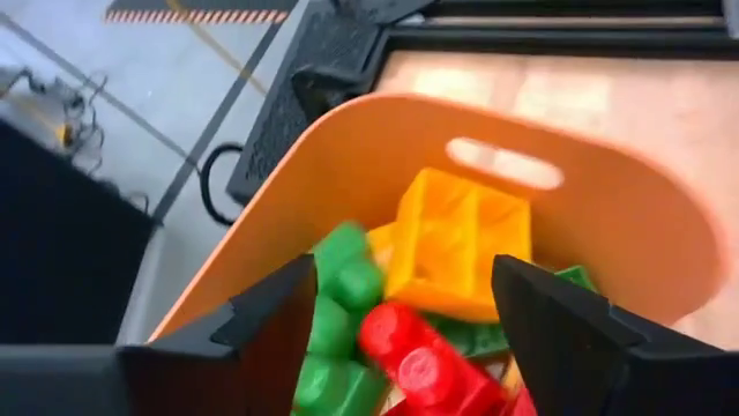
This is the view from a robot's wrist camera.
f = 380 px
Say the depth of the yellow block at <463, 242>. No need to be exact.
About 19cm.

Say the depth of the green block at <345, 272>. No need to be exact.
About 19cm.

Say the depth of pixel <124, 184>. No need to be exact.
About 163cm.

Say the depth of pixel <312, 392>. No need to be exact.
About 17cm.

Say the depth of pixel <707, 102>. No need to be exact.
About 29cm.

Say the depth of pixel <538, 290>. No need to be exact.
About 8cm.

